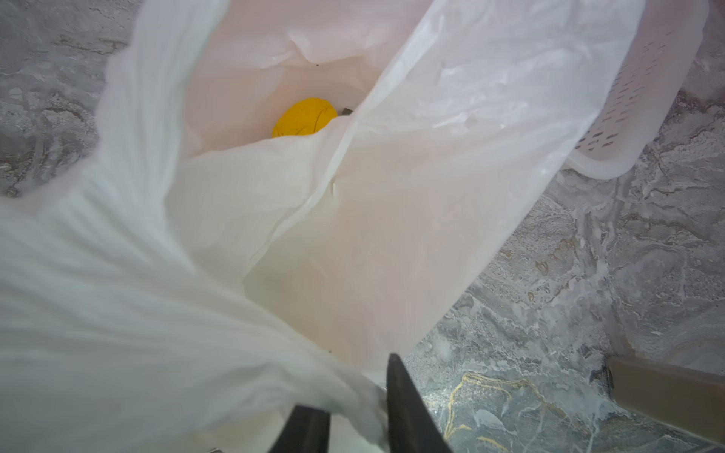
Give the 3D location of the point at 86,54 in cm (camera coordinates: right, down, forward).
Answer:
(-30.1, -17.3, 27.9)

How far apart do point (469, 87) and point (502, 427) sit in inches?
11.21

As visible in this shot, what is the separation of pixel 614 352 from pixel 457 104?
0.33 meters

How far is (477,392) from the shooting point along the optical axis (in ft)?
0.80

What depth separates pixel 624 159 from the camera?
7.58 inches

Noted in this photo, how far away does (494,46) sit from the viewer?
0.09m

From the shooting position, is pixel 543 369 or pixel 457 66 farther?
pixel 543 369

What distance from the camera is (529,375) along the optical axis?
0.827 ft

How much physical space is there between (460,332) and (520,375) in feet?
0.23

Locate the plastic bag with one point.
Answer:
[354, 234]

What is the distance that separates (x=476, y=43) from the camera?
0.09 metres

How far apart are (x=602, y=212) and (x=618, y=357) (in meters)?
0.15

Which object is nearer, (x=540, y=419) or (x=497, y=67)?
(x=497, y=67)

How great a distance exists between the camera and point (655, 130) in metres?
0.20

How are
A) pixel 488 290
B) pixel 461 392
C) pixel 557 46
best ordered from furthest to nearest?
pixel 488 290, pixel 461 392, pixel 557 46

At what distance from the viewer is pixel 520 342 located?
0.848 feet

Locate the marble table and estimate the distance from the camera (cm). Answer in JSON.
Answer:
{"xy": [588, 293], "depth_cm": 27.8}

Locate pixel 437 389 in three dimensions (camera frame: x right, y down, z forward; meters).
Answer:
(0.074, 0.148, 0.240)

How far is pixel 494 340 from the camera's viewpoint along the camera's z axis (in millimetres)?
256
